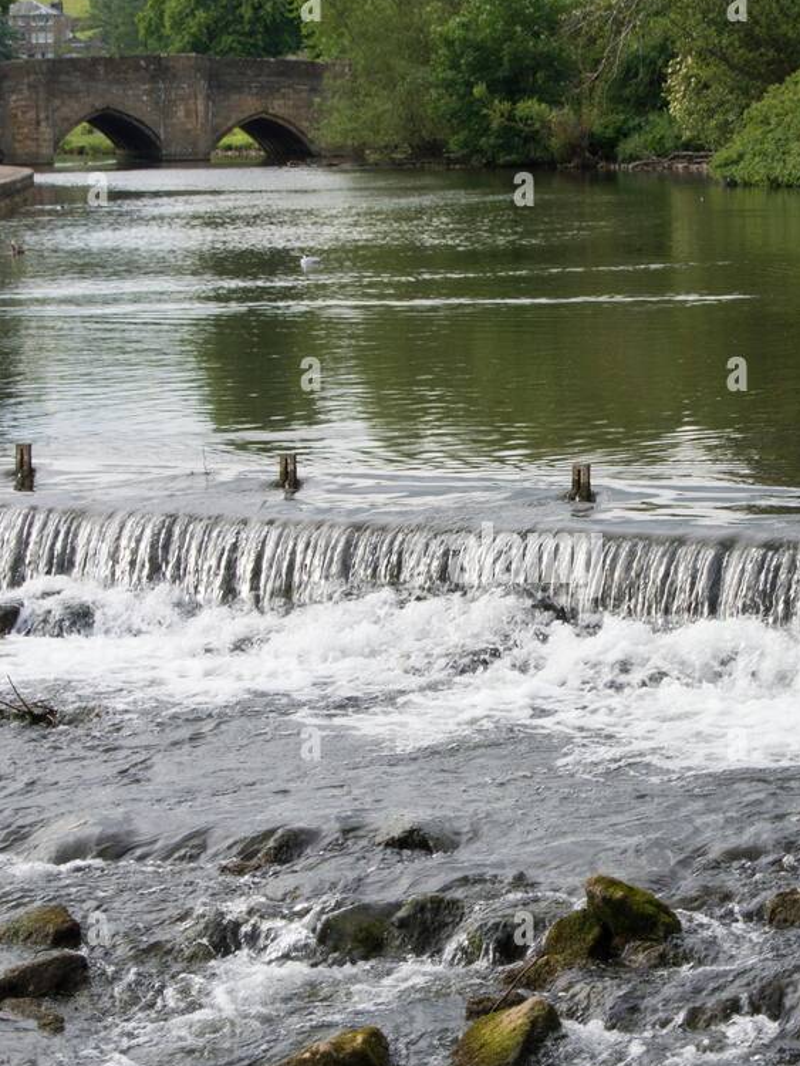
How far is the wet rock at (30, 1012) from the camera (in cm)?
1110.2
